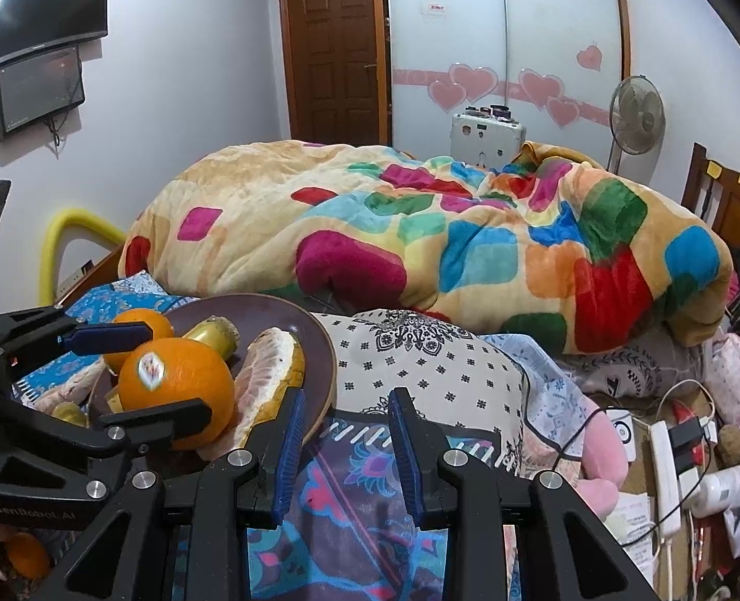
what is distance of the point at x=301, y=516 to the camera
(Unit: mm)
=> 141
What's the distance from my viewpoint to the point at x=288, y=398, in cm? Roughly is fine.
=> 11
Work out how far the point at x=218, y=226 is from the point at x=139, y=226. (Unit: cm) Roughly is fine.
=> 29
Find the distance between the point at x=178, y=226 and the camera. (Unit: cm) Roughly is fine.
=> 56
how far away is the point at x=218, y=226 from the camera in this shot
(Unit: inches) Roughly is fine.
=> 20
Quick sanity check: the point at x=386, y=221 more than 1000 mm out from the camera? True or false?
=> False.
